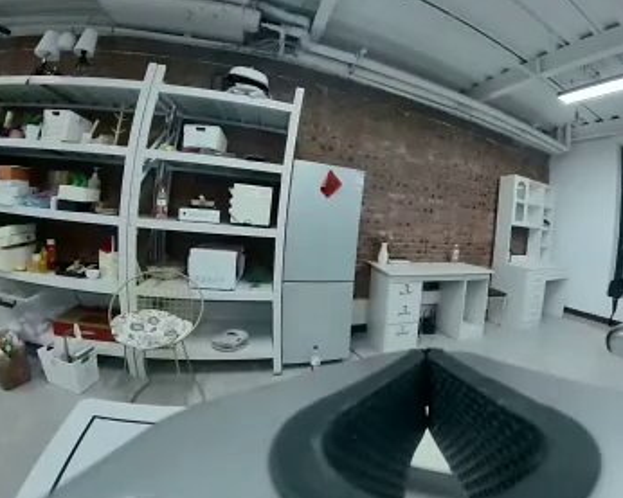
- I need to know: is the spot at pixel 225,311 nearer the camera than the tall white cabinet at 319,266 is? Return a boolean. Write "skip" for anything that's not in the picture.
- false
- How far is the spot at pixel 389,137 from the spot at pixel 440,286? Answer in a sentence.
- The distance separating the spot at pixel 389,137 and the spot at pixel 440,286 is roughly 1.72 meters.
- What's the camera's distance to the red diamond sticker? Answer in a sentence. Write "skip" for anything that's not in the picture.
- The depth of the red diamond sticker is 1.94 meters.
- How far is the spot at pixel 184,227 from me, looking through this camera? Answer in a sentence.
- Looking through the camera, the spot at pixel 184,227 is about 1.82 meters away.
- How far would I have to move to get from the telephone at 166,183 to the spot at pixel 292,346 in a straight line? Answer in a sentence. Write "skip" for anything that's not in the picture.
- skip
